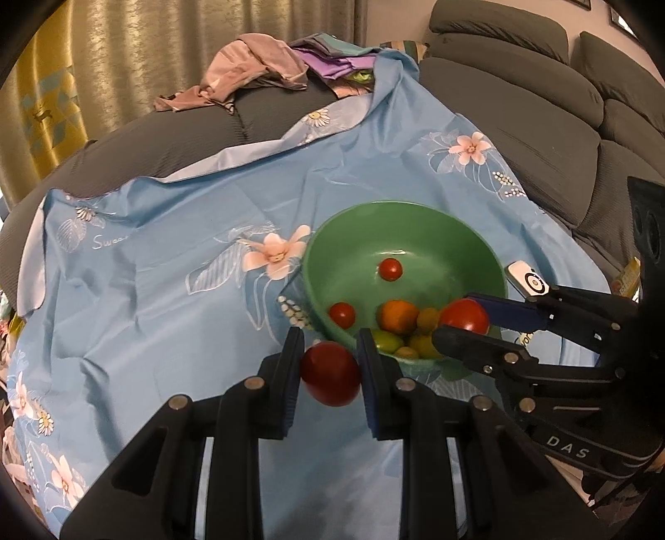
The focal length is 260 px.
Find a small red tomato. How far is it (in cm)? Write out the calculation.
Location: (343, 314)
Endpoints: (333, 304), (353, 324)
Apparent span = √((353 - 333)² + (324 - 304)²) = 28 px
True span ≈ 3.0 cm
Depth = focal length · true span / apparent span = 260 · 3.0 / 28 = 27.9 cm
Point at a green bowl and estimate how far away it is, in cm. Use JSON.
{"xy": [444, 257], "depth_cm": 30.8}
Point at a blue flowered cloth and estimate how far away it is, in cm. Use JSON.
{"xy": [156, 289], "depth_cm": 28.3}
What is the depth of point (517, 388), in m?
0.076
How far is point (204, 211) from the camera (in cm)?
42.9
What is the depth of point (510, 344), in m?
0.097
